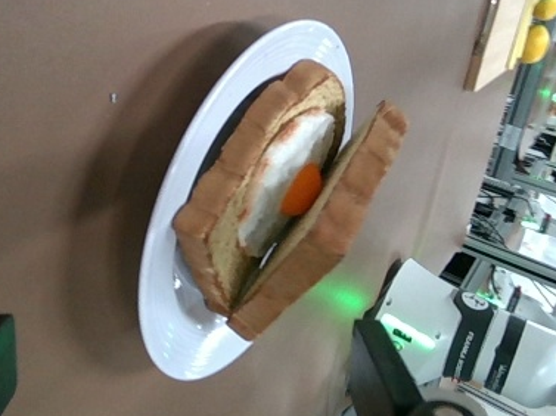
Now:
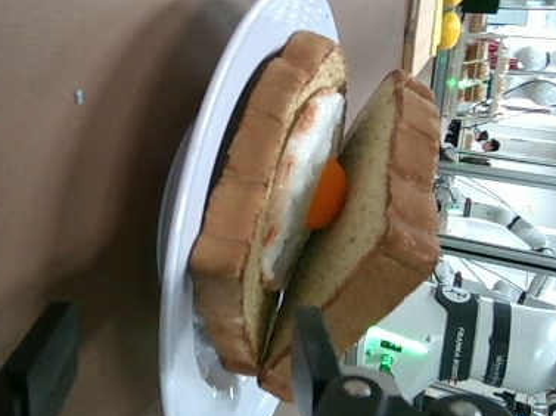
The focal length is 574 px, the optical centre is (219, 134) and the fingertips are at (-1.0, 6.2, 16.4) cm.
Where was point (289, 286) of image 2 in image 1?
[269, 255]
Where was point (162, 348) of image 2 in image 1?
[143, 280]
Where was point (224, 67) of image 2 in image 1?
[220, 86]
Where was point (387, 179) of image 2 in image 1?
[333, 188]
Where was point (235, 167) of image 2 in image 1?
[224, 160]
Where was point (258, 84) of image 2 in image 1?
[257, 100]
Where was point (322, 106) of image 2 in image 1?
[303, 124]
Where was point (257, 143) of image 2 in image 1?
[243, 145]
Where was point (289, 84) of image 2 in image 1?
[279, 104]
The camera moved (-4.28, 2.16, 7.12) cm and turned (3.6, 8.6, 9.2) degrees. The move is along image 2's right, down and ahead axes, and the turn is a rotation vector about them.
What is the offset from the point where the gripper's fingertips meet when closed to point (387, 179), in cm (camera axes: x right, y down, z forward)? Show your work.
In image 1: (333, 188)
Lens distortion: small
With the camera's turn undone = (333, 188) rotated by (-3.6, -8.6, -9.2) degrees = (256, 211)
Parallax in x = 256 − 387 = -131 px
Pixels from centre = 256 − 219 = 37 px
Depth = (focal length × move right − pixels from centre × move ahead) ÷ parallax = (574 × (-4.28) − 37 × 7.12) ÷ (-131) = (-2456.72 − 263.44) ÷ (-131) = -2720.16 ÷ (-131) = 20.8 cm
Right of the camera = (x − centre x) × depth ÷ focal length = (387 − 219) × 20.8 ÷ 574 = 6.1 cm
Down from the camera = (y − centre y) × depth ÷ focal length = (179 − 134) × 20.8 ÷ 574 = 1.6 cm
From the fingertips = (right, down, depth) − fingertips = (6.1, 1.6, 20.8) − (-1.0, 6.2, 16.4) = (7.1, -4.6, 4.4) cm
Would closing now pinch that exact spot? no
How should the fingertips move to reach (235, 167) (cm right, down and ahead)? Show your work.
In image 1: (224, 160)
Lens distortion: small
With the camera's turn undone = (224, 160) rotated by (-3.6, -8.6, -9.2) degrees = (145, 202)
Parallax in x = 145 − 235 = -90 px
Pixels from centre = 145 − 219 = -74 px
Depth = (focal length × move right − pixels from centre × move ahead) ÷ parallax = (574 × (-4.28) − (-74) × 7.12) ÷ (-90) = (-2456.72 − (-526.88)) ÷ (-90) = -1929.84 ÷ (-90) = 21.4 cm
Right of the camera = (x − centre x) × depth ÷ focal length = (235 − 219) × 21.4 ÷ 574 = 0.6 cm
Down from the camera = (y − centre y) × depth ÷ focal length = (167 − 134) × 21.4 ÷ 574 = 1.2 cm
From the fingertips = (right, down, depth) − fingertips = (0.6, 1.2, 21.4) − (-1.0, 6.2, 16.4) = (1.6, -5.0, 5.0) cm
Would closing now pinch that exact spot? no
